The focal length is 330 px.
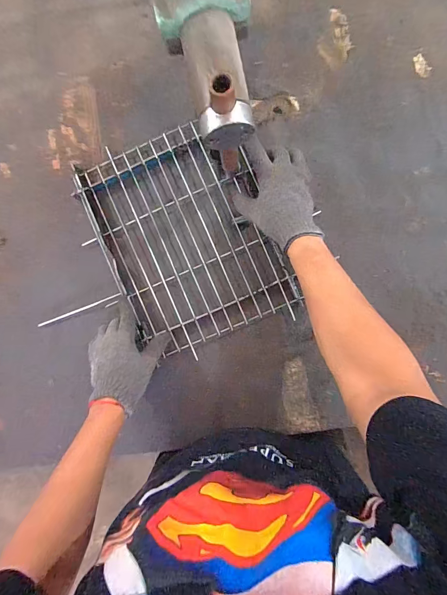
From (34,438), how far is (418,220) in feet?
2.464

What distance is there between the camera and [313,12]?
558mm

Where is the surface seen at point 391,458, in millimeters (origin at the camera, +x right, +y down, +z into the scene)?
(148, 142, 291)

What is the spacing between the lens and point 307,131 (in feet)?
1.835

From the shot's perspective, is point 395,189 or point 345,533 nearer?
point 345,533

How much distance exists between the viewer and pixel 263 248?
1.815 feet

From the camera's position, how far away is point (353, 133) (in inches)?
21.87

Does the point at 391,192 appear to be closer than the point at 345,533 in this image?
No

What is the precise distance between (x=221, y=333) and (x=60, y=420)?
323 mm

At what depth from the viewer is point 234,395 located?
559 millimetres

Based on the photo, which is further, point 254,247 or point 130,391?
point 254,247

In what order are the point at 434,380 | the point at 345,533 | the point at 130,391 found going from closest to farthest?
the point at 345,533 < the point at 130,391 < the point at 434,380

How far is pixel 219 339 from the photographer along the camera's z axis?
1.831ft

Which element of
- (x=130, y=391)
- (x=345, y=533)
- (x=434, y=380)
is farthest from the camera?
(x=434, y=380)

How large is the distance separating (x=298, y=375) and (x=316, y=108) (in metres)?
0.451

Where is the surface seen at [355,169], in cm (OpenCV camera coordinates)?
(22.1, -21.6, 55.5)

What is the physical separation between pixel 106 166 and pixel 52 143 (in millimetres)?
108

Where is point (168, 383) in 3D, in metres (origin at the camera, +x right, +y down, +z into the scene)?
(-0.094, 0.146, 0.564)

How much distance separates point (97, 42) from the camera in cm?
57.5

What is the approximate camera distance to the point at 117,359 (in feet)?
1.611

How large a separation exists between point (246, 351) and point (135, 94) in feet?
1.589

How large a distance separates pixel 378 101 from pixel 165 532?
0.665 meters

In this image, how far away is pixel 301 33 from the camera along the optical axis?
55.8cm
